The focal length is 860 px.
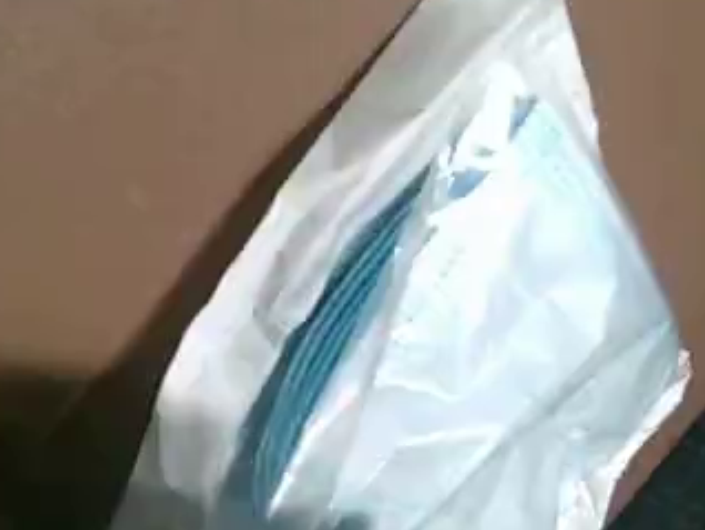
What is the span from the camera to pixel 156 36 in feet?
0.343

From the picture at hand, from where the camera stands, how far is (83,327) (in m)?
0.123

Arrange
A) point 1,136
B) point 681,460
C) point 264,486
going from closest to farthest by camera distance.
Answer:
point 1,136, point 264,486, point 681,460

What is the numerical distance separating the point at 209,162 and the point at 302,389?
0.044 m

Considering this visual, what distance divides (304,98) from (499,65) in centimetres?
3.5

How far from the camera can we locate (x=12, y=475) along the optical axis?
0.129 metres

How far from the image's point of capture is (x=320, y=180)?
135 mm

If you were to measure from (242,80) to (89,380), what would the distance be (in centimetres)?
5.2

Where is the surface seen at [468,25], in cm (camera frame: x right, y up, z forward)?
(1.8, 3.7, 13.7)

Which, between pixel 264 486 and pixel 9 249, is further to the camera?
pixel 264 486

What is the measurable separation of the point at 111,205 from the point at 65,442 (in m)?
0.044

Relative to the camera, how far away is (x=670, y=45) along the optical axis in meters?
0.206

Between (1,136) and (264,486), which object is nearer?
(1,136)

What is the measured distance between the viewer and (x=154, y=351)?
0.451 ft

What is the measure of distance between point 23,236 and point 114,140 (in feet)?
0.055

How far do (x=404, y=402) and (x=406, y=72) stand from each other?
65 millimetres

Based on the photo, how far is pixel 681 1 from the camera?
7.80 inches

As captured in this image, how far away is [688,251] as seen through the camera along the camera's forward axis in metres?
0.317

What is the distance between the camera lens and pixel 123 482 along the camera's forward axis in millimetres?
151

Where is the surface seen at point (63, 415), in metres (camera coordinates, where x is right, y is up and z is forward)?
(-0.045, -0.024, 0.130)

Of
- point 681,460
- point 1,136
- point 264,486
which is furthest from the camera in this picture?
point 681,460

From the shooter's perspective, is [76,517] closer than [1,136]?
No

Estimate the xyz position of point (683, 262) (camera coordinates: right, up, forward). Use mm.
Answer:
(120, 0, 320)
